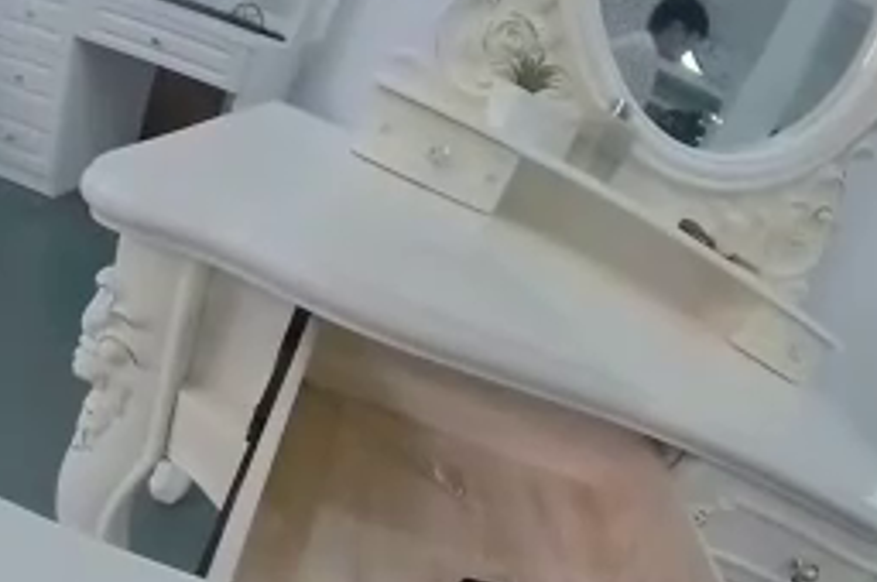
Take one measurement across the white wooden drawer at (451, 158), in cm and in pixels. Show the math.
Physical span: about 15.7 cm
Edges: (373, 123), (504, 183)
Apparent span = sqrt((504 - 373)^2 + (183 - 123)^2) = 144 px
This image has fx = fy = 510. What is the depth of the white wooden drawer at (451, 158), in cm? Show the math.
Distance from the camera = focal length * physical span / apparent span = 510 * 15.7 / 144 = 55.6 cm
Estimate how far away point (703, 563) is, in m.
0.313
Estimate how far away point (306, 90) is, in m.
1.939
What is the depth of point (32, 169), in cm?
159.6
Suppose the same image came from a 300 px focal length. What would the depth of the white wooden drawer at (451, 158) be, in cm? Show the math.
Distance from the camera = focal length * physical span / apparent span = 300 * 15.7 / 144 = 32.7 cm
